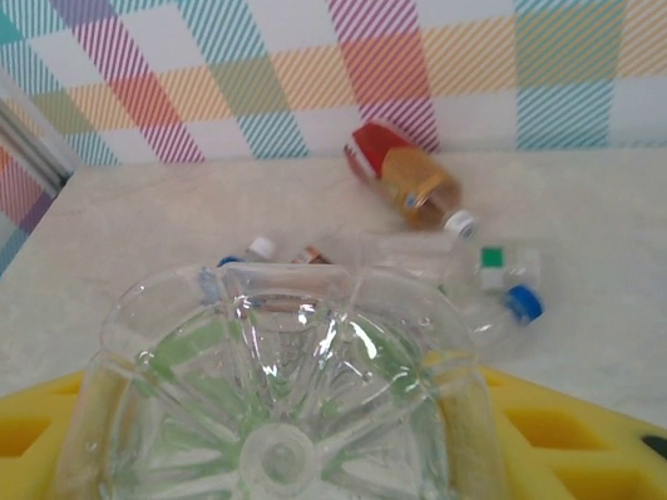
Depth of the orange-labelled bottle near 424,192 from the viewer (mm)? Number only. 495
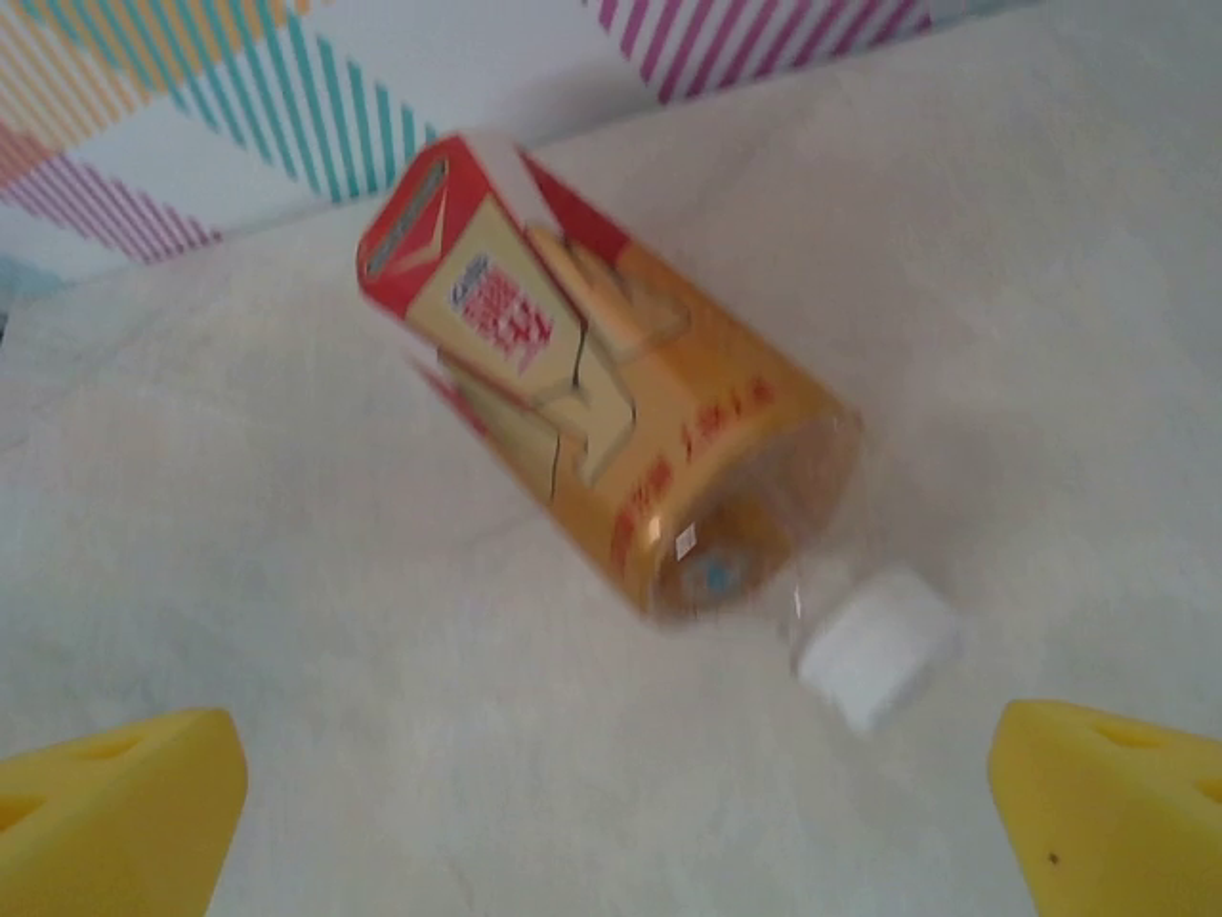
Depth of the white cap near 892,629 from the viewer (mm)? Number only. 140
